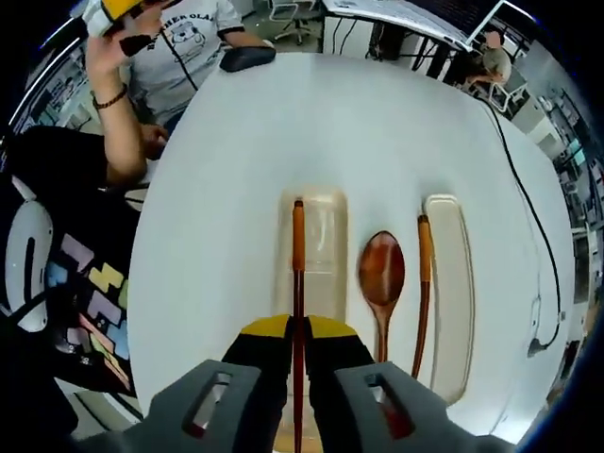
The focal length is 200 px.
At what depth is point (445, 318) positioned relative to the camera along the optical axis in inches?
5.34

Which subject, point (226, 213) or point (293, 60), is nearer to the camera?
point (226, 213)

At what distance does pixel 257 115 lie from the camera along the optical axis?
0.686ft

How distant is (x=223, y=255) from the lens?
16.0cm

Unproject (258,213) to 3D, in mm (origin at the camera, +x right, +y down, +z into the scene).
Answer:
(-36, -11, 171)

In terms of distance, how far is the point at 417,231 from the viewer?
0.163 m

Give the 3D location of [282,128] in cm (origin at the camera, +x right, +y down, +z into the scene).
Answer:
(-1.9, -10.7, 20.1)

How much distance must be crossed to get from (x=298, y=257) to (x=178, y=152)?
0.193m

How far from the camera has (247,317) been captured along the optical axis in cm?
14.4

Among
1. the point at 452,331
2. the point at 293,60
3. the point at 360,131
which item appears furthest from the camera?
the point at 293,60

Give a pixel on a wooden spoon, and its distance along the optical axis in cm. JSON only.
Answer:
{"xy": [382, 279], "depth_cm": 13.7}

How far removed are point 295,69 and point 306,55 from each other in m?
0.067

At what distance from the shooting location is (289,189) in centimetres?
17.7

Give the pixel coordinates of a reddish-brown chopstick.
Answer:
(296,274)

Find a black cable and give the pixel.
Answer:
(534, 215)

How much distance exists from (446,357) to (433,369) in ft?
0.061

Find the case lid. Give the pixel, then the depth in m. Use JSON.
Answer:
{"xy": [454, 293], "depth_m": 0.142}

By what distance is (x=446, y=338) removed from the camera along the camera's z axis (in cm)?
12.9

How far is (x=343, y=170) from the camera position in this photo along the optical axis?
0.599 feet

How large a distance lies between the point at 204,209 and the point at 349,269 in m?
0.141

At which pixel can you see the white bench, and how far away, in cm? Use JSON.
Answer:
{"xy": [237, 142], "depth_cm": 19.7}
